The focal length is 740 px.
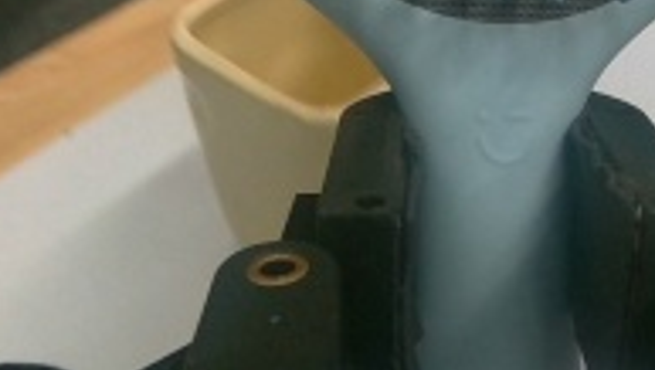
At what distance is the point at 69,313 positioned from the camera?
30.9 centimetres

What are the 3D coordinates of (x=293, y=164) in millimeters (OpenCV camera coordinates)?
(-9, -6, 227)

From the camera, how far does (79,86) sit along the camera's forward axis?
1.420 ft

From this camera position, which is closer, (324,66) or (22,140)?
(324,66)

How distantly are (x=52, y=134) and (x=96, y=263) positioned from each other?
11.5 centimetres

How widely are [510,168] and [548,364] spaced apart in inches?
0.93

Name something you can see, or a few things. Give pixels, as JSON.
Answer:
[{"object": "cream square pot", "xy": [263, 83]}]

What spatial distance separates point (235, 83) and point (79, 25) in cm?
143.5

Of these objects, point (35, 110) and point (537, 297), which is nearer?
point (537, 297)

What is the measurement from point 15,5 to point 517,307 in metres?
1.72

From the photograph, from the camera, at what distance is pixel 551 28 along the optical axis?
0.08 metres

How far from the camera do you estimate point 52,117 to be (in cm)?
41.9

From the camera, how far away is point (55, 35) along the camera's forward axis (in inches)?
60.15

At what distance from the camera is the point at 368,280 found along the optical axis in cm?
7.5

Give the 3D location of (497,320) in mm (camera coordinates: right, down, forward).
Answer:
(20, 16, 84)

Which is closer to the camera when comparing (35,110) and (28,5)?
(35,110)

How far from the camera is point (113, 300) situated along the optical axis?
1.017 ft

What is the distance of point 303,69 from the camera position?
0.984 ft
